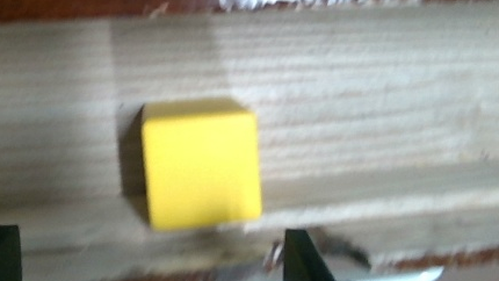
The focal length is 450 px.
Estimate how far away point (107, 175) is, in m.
0.249
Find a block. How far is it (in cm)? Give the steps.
Pixel: (200, 144)
Endpoints: (145, 167), (257, 159)
Size in the image = √((257 − 145)² + (167 − 159)²) = 112 px
True size ≈ 5.1 cm
Distance from the camera = focal length × true size / size in the image = 450 × 5.1 / 112 = 20.5 cm
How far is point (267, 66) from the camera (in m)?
0.252
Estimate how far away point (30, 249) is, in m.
0.213
